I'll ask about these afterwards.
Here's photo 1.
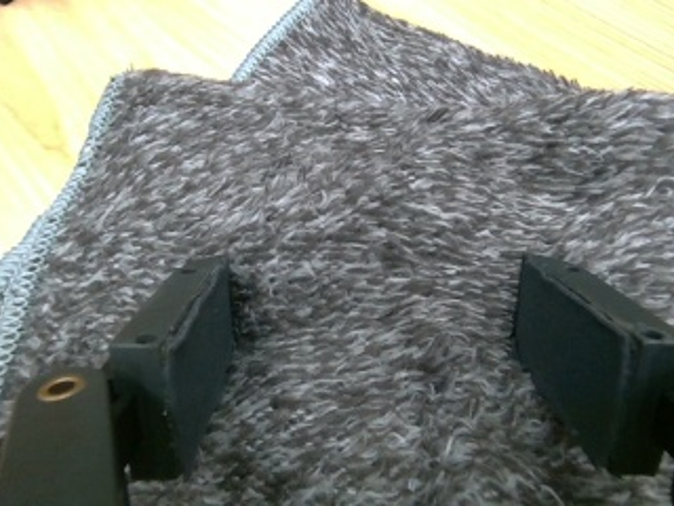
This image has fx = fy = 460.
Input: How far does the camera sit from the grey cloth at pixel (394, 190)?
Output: 104 mm
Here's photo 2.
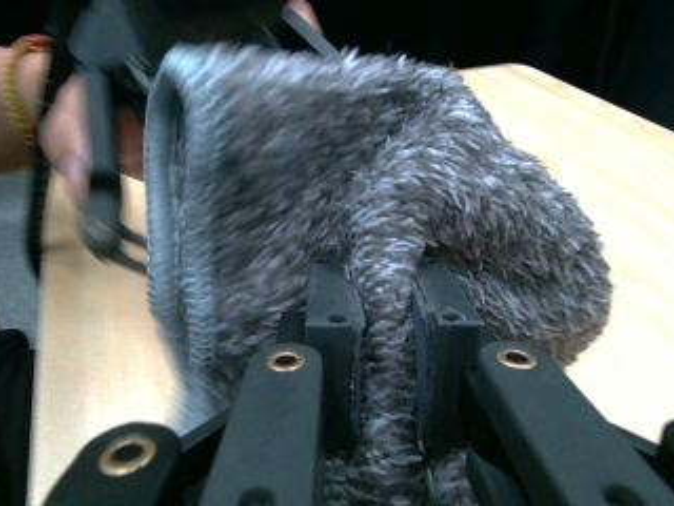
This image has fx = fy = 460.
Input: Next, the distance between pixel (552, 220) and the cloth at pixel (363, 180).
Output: 40 mm
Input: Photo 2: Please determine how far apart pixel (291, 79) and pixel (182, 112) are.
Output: 23 mm
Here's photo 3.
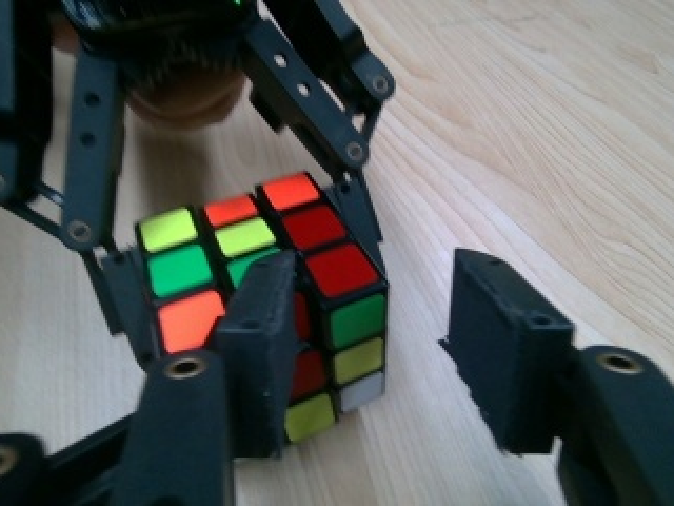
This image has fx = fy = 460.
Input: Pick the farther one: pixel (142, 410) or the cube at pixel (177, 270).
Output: the cube at pixel (177, 270)
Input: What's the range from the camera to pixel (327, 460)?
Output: 151 mm
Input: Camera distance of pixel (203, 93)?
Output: 163 mm
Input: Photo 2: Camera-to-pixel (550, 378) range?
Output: 65 mm
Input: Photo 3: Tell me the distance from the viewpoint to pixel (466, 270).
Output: 90 mm
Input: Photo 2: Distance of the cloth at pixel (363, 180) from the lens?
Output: 92 mm
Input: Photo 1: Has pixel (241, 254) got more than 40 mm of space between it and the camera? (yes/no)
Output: yes
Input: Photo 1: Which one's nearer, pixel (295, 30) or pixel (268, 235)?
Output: pixel (268, 235)
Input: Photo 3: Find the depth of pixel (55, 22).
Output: 130 mm
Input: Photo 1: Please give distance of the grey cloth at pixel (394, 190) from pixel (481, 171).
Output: 23 mm
